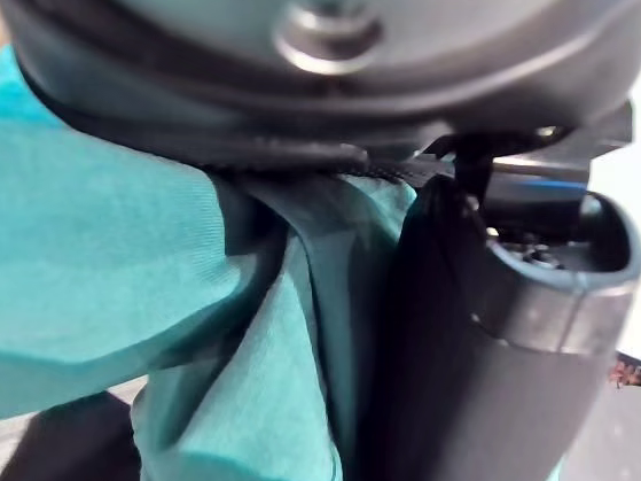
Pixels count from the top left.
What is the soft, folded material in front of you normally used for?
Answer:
Making clothing or other fabric items.
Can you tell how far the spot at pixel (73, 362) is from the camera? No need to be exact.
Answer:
5 centimeters or so.
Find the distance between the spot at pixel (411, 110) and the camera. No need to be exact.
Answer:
Around 5 centimeters.
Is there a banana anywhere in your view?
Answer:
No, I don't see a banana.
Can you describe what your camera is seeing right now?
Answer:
I see a close-up of folded teal fabric bunched up beneath a dark, rounded piece of equipment. A black, hollow-looking part stands on the right side. The background is mostly hidden, with a bright area along the right edge.
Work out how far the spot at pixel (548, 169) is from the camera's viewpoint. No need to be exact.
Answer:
5 centimeters from the camera.
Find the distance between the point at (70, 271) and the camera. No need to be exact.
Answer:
Looks like 5 centimeters.
